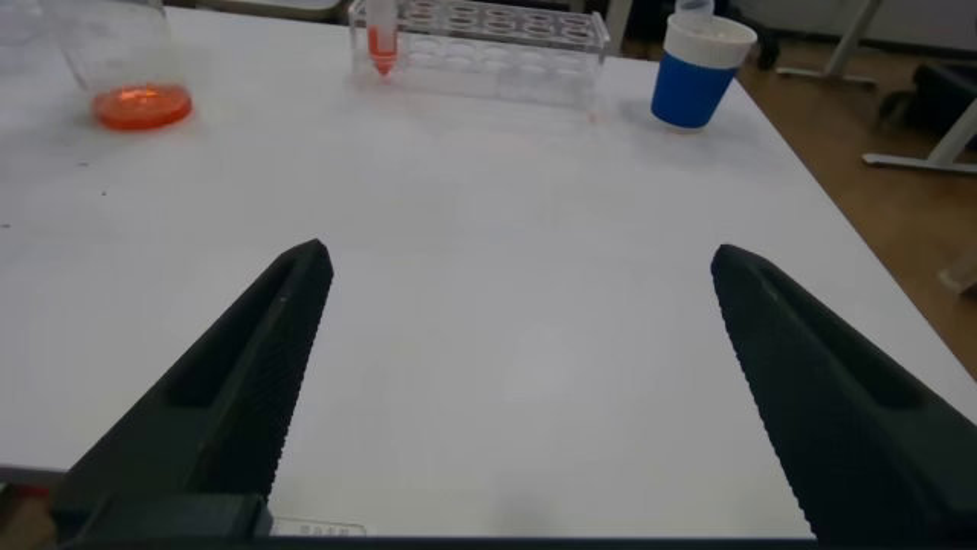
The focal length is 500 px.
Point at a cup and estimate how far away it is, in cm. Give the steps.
Pixel: (704, 54)
Endpoints: (659, 64), (731, 79)
Size in the image = sqrt((731 - 659)^2 + (79 - 64)^2) = 74 px
Physical size: about 6.7 cm
Depth = focal length * physical size / size in the image = 500 * 6.7 / 74 = 45.3 cm
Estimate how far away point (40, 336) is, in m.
0.257
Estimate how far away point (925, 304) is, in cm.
146.3
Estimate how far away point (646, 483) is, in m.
0.233
